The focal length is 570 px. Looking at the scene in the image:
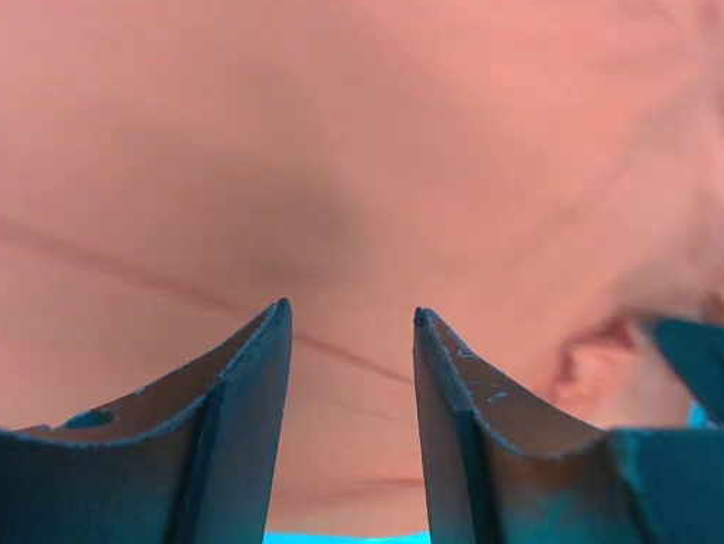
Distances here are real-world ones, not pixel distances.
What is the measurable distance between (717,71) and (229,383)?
15.66 inches

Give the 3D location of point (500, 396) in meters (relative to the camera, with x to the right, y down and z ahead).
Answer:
(0.022, 0.019, 0.088)

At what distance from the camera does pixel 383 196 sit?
0.828 feet

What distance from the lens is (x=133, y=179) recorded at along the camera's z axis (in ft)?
0.653

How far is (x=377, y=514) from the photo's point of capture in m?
0.305

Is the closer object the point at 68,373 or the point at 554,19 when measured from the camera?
the point at 68,373

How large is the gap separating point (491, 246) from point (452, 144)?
0.200ft

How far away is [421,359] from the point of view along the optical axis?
0.428 ft

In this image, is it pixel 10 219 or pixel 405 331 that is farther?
pixel 405 331

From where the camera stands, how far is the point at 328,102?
0.748 feet

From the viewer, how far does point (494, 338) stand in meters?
0.314

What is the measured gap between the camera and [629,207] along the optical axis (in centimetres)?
34.6

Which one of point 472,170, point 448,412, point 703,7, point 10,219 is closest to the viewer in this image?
point 448,412

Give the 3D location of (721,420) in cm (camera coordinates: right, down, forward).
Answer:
(18.3, 7.6, 28.3)

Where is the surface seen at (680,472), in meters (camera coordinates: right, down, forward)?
(0.018, 0.011, 0.032)

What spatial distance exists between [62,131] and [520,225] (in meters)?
0.218

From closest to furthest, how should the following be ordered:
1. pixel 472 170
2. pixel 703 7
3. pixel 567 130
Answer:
pixel 472 170
pixel 567 130
pixel 703 7

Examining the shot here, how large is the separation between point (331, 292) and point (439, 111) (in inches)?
3.80

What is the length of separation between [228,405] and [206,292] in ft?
0.468

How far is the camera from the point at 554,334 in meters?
0.340

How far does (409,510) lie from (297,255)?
168 mm

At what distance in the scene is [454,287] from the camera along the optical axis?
28.9 cm

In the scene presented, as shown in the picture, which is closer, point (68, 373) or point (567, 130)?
point (68, 373)
